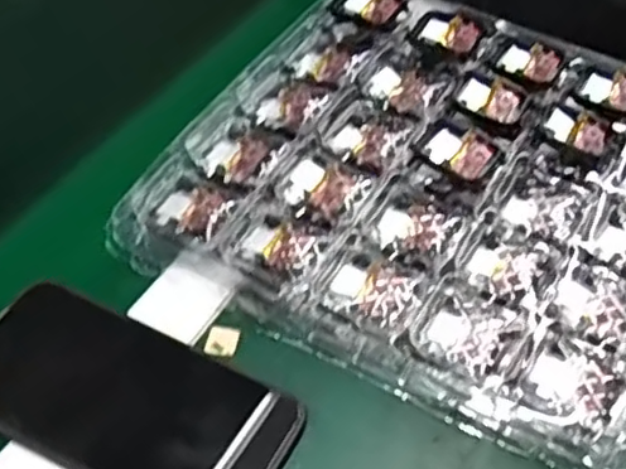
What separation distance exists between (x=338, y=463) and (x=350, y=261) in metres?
0.10

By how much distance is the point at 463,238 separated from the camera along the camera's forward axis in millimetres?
419

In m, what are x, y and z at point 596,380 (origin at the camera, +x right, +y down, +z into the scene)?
(0.132, 0.068, 0.355)

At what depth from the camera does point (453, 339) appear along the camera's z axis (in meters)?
0.38

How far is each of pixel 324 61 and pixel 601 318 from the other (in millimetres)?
249

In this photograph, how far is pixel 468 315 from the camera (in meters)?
0.38

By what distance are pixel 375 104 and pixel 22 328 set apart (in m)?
0.23

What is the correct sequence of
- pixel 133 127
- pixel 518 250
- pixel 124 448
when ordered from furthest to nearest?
pixel 133 127
pixel 518 250
pixel 124 448

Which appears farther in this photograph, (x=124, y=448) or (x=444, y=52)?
(x=444, y=52)

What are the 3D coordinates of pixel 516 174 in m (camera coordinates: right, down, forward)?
(0.118, -0.034, 0.451)

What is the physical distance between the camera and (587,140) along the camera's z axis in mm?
449

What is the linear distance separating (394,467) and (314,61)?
0.27 metres

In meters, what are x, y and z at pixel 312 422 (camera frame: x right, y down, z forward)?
(0.000, 0.092, 0.382)

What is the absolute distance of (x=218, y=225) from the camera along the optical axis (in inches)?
16.79

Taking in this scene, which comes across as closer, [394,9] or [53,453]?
[53,453]

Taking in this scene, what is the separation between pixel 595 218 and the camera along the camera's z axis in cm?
43.0

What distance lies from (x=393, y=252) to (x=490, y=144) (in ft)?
0.29

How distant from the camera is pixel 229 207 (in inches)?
17.04

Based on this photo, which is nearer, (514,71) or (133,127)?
(514,71)

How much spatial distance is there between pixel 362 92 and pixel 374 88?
17 mm

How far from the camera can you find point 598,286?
0.39 metres

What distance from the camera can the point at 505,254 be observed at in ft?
1.35

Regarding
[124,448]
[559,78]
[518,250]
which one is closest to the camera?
[124,448]
